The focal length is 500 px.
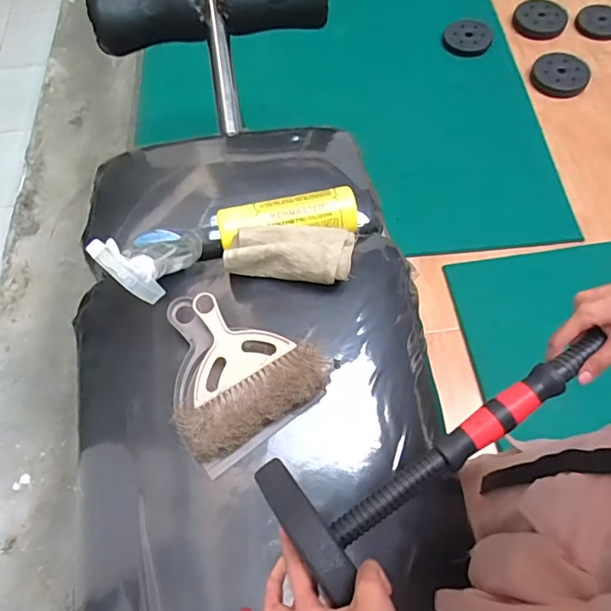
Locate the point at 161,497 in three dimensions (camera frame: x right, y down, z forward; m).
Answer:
(-0.173, 0.230, 0.598)

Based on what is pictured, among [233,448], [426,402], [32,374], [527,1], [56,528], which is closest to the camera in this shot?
[233,448]

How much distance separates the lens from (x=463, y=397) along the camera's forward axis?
122.8 cm

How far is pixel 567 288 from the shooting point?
53.26 inches

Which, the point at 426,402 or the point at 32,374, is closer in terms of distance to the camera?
the point at 426,402

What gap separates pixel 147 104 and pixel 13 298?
29.25 inches

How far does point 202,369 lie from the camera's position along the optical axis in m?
0.571

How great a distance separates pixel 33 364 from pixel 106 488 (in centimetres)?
83.7

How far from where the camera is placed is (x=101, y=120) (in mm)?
1638

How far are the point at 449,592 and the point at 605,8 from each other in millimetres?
2028

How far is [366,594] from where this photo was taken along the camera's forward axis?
1.090ft

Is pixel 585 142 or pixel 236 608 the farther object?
pixel 585 142

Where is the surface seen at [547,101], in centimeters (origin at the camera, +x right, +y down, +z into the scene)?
(77.9, -65.7, 160.0)

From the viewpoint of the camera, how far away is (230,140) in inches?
34.80

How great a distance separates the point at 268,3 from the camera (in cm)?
107.0

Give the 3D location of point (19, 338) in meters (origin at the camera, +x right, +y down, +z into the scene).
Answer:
(-0.747, 0.085, 1.298)

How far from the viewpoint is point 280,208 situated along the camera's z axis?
68.9cm

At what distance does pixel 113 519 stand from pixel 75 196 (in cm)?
121.7

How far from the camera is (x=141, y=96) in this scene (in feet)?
5.587

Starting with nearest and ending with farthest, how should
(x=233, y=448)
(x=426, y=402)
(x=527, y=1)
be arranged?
1. (x=233, y=448)
2. (x=426, y=402)
3. (x=527, y=1)

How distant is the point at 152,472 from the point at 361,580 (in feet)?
1.177

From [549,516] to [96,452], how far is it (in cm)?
48.2

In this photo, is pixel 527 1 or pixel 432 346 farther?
pixel 527 1
